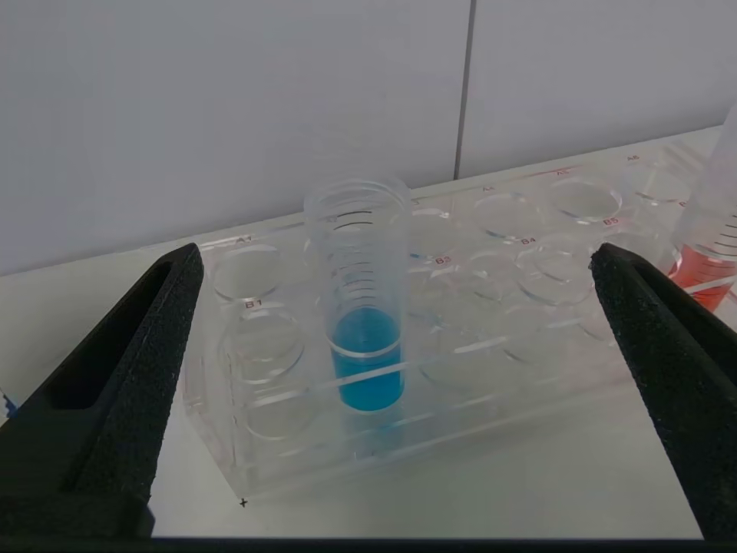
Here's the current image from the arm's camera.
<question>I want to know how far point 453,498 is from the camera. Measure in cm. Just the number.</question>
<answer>21.3</answer>
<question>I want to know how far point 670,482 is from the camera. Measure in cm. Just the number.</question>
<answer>21.4</answer>
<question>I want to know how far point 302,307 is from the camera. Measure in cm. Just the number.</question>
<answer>24.1</answer>
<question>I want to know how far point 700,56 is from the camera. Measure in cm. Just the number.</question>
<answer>35.7</answer>
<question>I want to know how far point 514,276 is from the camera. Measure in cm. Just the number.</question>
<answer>27.6</answer>
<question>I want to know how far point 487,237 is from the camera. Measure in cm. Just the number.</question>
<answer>30.5</answer>
